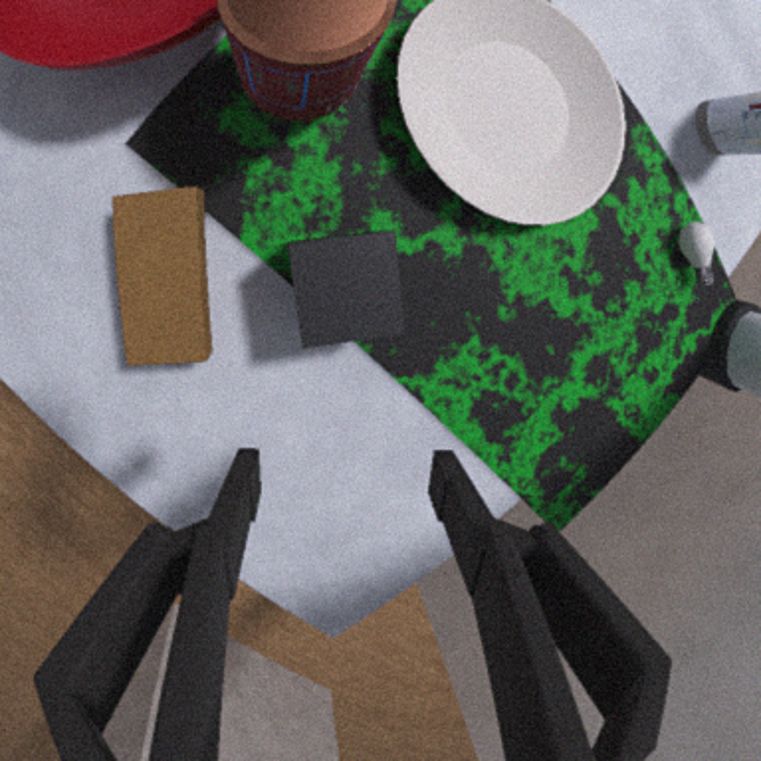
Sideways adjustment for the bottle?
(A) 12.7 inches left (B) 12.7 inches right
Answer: B
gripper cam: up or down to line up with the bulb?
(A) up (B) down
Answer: A
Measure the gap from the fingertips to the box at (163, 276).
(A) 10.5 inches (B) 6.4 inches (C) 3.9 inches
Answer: B
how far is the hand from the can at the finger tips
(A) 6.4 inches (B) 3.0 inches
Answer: A
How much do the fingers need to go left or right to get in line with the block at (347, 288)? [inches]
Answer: 0.2 inches right
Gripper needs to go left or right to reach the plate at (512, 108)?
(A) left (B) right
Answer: B
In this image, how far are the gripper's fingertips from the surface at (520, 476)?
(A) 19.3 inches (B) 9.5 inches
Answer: B
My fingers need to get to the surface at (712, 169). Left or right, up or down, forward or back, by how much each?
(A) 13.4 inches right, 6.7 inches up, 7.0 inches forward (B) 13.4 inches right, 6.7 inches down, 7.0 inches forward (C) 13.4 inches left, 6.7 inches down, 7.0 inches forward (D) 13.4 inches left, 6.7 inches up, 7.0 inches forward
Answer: A
